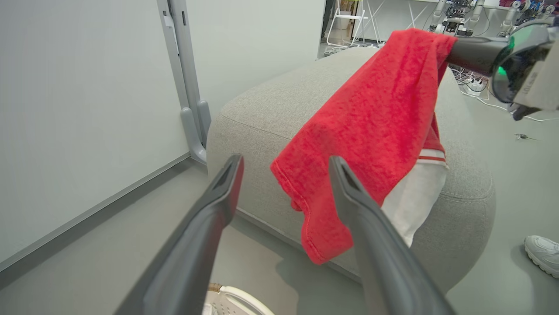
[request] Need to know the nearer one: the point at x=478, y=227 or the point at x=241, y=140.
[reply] The point at x=478, y=227
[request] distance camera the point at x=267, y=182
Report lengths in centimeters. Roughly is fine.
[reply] 40 cm
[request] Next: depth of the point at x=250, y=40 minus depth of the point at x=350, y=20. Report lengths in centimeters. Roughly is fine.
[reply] -244 cm
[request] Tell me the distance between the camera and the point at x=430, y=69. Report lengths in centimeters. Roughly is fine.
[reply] 18 cm
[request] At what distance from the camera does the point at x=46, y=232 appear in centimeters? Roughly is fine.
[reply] 45 cm
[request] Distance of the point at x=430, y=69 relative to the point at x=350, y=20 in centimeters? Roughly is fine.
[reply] 376 cm
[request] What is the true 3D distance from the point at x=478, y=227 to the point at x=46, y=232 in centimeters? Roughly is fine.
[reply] 83 cm
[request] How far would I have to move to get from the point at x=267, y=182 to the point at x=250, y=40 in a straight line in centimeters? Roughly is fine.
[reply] 64 cm
